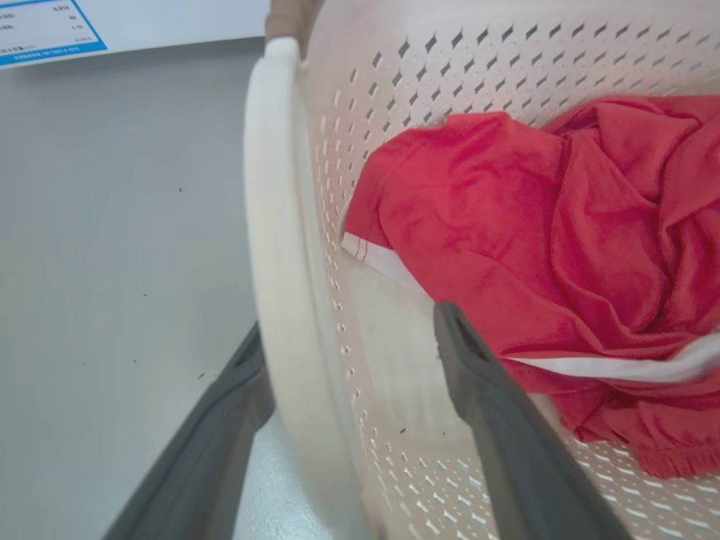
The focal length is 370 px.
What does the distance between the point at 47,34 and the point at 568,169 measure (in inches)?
13.23

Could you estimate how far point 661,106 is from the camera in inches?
8.27

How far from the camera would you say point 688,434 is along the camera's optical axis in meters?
0.163

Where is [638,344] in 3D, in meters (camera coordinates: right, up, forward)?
(0.145, -0.039, 0.183)

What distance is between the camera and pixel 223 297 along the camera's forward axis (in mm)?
236

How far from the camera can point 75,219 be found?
9.21 inches

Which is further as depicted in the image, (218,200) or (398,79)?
(218,200)

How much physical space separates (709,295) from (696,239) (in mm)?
29

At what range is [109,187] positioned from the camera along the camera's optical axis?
240 millimetres

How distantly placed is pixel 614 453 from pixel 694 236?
12.0 cm

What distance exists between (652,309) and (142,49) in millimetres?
358

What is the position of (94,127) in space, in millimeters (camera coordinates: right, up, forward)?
(-176, 95, 246)

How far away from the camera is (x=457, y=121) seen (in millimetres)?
215

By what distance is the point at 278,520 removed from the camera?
212 millimetres

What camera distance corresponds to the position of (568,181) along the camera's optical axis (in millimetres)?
210

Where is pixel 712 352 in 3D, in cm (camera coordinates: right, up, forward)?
(17.0, -4.0, 16.6)

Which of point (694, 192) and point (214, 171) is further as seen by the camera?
point (214, 171)

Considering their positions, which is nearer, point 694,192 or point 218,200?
point 694,192

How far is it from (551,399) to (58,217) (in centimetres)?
31.8

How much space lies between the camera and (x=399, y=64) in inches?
6.62

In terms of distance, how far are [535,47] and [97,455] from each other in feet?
1.077
